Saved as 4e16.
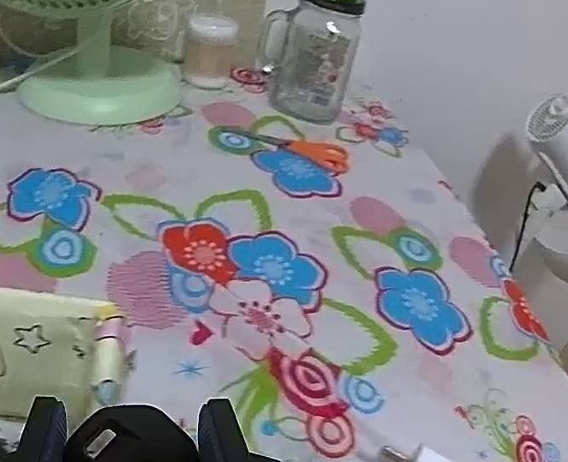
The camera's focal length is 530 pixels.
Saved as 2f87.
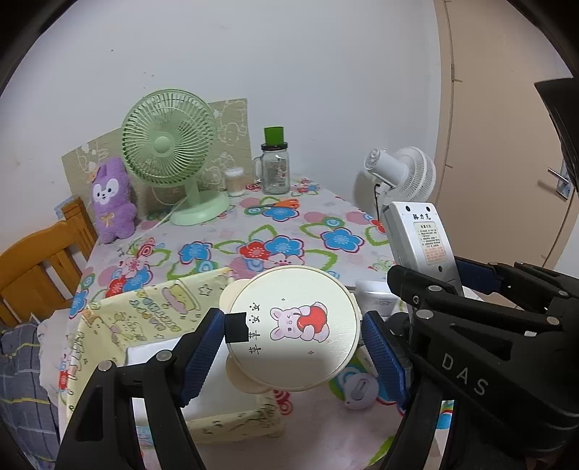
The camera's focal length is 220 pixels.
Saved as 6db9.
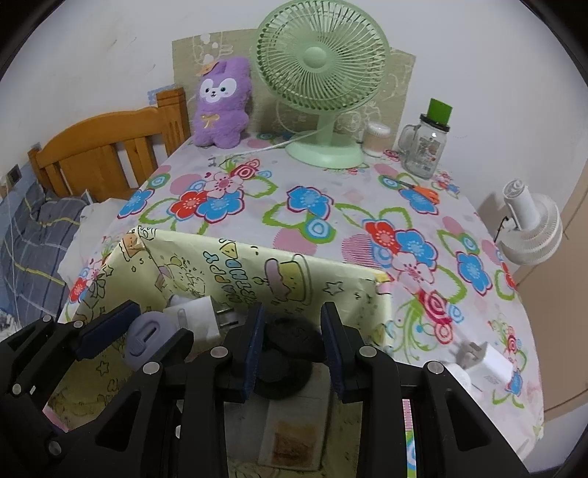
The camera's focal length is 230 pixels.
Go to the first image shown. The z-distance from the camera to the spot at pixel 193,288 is 325 millimetres.
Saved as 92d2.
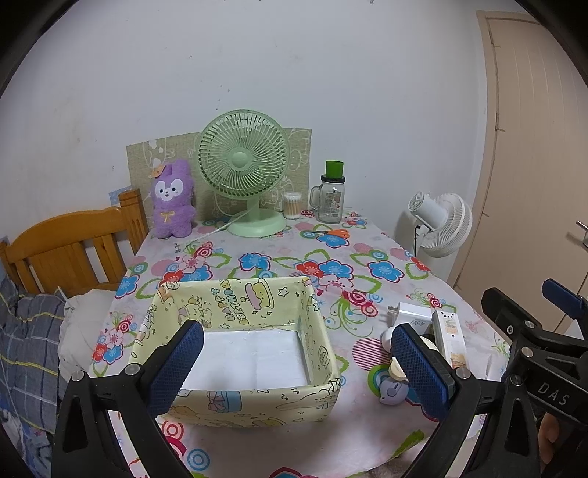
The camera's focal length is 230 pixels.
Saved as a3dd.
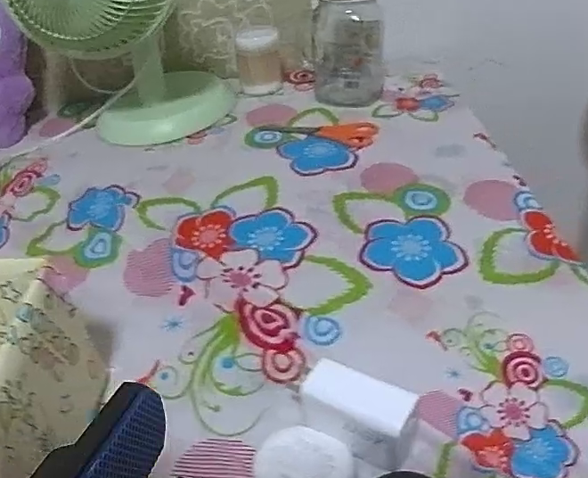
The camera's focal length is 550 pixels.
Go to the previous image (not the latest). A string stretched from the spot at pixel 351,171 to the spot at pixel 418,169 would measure 358 millimetres.
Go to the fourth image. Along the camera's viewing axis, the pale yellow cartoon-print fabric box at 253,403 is 152 millimetres out.
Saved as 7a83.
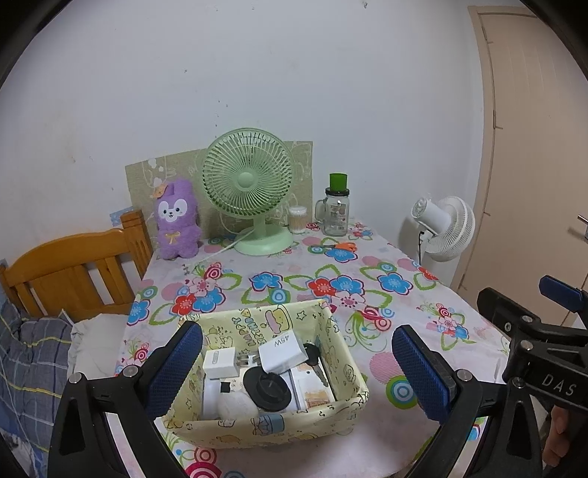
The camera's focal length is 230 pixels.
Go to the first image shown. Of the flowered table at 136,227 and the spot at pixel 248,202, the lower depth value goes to the flowered table at 136,227.
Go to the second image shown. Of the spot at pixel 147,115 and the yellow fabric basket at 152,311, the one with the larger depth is the spot at pixel 147,115.
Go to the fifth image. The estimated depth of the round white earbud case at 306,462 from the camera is 258 millimetres.
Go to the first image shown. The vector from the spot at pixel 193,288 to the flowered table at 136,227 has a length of 74 millimetres.
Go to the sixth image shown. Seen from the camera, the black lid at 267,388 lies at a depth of 230 millimetres.
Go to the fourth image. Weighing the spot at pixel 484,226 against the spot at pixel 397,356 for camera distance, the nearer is the spot at pixel 397,356.
